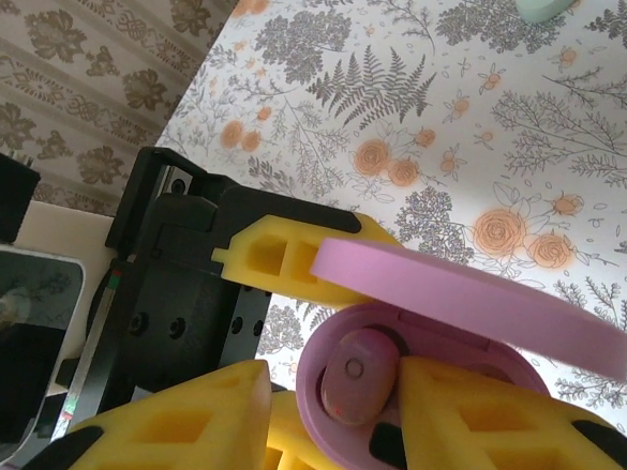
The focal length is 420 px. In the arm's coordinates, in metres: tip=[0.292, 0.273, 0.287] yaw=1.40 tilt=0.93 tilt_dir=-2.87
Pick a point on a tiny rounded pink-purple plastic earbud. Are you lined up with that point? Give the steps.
Tiny rounded pink-purple plastic earbud: pixel (358, 383)
Where the gripper would land if it went straight down: (336, 377)
Gap right in the image ≈ 0.005 m
Gap up in the image ≈ -0.001 m
Image right, in the arm's axes = (cos(yaw), sin(yaw)) = (cos(1.40), sin(1.40)) = (0.170, 0.985)
Image up, in the arm's axes = (-sin(yaw), cos(yaw)) = (-0.985, 0.170)
Move = gap right × image right + gap up × image up = 0.005 × (0.170, 0.985) + (-0.001) × (-0.985, 0.170) = (0.002, 0.005) m
New position = tip + move = (0.292, 0.273) + (0.002, 0.005) = (0.294, 0.278) m
Distance to move = √(0.002² + 0.005²) = 0.005 m
Lined up (within 0.02 m)? 0.005 < 0.02, so yes
